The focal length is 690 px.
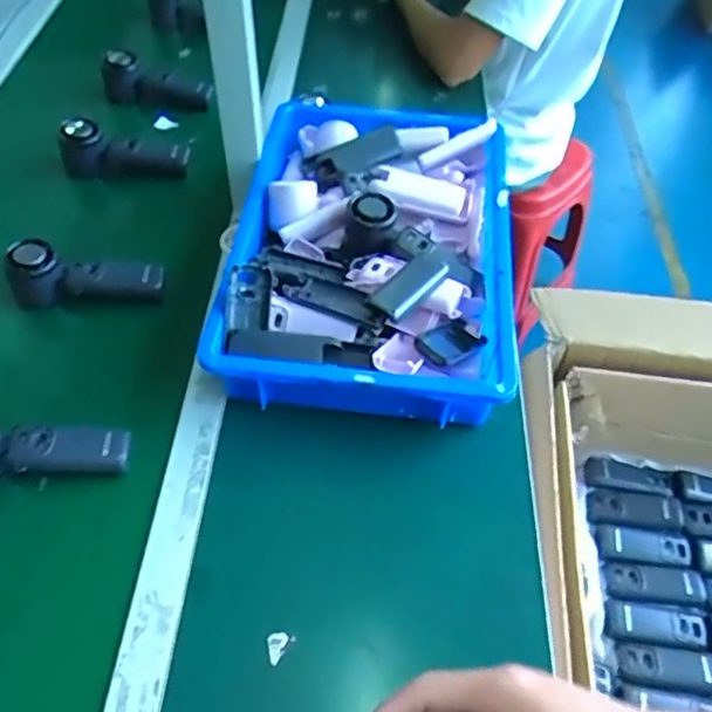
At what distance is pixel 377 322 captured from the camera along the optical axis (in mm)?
656

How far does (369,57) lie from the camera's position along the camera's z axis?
121.9cm

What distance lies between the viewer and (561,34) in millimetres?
1105

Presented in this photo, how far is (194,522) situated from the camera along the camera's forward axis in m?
0.610

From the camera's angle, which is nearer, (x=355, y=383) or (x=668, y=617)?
(x=355, y=383)

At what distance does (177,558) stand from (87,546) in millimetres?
109

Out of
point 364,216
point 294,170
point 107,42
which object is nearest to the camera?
point 364,216

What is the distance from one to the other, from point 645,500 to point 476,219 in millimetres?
391

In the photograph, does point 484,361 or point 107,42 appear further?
point 107,42

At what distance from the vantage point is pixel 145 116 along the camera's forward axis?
1.039 meters

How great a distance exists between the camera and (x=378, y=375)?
0.615 meters

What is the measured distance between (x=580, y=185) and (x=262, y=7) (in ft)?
2.484

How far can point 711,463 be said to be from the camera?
2.740 ft

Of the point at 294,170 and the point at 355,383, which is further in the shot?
the point at 294,170

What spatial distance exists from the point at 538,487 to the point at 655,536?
0.238 metres

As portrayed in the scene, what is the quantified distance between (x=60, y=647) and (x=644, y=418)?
653 millimetres

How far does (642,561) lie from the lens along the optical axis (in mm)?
775

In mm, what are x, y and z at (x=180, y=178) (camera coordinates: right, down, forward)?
(-233, -236, 918)

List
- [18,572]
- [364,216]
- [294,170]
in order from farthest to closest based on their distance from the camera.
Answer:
1. [294,170]
2. [364,216]
3. [18,572]

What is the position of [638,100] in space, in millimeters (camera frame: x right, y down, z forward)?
(1016, -919, 2476)

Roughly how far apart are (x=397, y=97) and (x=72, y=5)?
2.648 feet

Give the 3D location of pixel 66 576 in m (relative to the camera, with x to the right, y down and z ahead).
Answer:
(-0.264, 0.201, 0.627)

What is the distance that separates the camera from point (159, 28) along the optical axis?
3.846 ft
